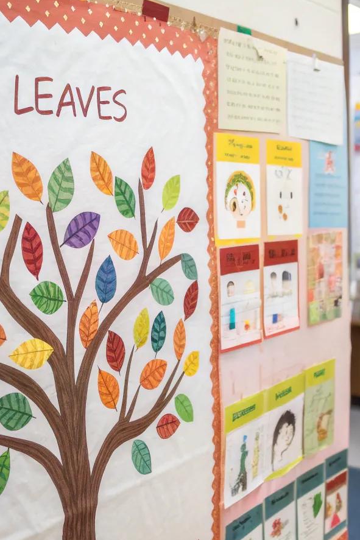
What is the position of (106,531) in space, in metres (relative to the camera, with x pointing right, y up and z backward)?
(-0.16, -0.56, -1.36)

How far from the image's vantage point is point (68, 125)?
50.1 inches

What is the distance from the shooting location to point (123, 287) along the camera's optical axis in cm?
139

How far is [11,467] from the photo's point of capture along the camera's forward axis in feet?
3.87

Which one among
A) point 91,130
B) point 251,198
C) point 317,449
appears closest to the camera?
point 91,130

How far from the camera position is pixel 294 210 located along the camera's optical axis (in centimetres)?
197

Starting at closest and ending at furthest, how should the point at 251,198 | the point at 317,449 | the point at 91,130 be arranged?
the point at 91,130 → the point at 251,198 → the point at 317,449

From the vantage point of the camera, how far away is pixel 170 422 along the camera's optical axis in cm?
151

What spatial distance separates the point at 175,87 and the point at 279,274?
0.66m

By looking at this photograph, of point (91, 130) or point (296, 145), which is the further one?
point (296, 145)

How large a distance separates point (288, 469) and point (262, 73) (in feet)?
3.79

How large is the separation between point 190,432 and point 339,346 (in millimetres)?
876

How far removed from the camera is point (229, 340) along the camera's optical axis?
1.70 m

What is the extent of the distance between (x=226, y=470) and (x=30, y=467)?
0.66 metres

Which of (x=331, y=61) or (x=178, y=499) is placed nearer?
(x=178, y=499)

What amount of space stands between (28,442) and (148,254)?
0.48 meters

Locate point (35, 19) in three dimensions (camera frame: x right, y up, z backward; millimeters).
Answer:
(-261, 451, -1213)

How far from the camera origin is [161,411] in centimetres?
148

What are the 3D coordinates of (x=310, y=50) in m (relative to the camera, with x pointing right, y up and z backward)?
(0.39, 0.66, -2.04)

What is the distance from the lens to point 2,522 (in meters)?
1.16

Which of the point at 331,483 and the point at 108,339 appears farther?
the point at 331,483

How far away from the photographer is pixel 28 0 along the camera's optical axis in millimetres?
1201

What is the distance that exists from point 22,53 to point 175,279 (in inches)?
23.1
